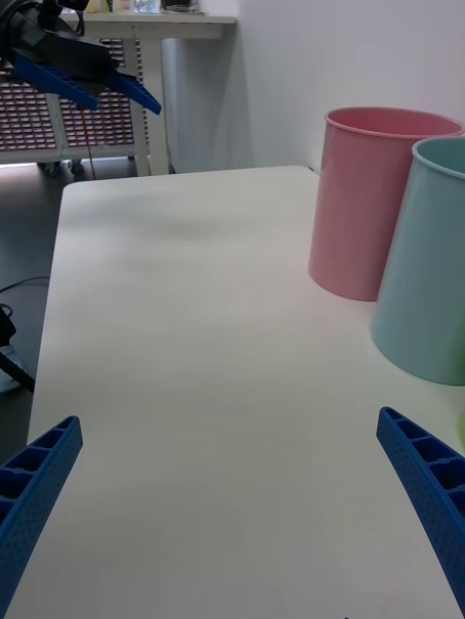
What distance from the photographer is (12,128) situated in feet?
10.719

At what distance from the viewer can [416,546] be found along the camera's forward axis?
0.303 m

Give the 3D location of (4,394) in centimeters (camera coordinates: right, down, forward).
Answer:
(-88.9, 33.1, 154.6)

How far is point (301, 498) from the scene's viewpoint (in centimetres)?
33.1

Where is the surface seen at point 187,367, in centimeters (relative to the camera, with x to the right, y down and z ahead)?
(-5.0, 6.5, 45.1)

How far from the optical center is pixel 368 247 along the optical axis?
0.517 metres

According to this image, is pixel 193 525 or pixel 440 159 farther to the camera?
pixel 440 159

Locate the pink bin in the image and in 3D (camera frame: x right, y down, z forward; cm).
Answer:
(380,199), at (17.5, -13.1, 47.7)

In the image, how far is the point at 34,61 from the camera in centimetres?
43.0

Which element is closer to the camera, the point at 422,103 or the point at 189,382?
the point at 189,382

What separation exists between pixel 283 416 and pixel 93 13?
1.607 meters

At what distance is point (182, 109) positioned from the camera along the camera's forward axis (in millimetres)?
2604

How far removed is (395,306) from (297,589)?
11.36 inches

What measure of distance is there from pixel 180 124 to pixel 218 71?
3.481 feet

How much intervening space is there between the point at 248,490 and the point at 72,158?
12.149 feet

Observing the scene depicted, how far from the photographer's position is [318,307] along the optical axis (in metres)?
0.549

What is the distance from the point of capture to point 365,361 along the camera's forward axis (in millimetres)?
466

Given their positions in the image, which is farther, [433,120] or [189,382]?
[433,120]
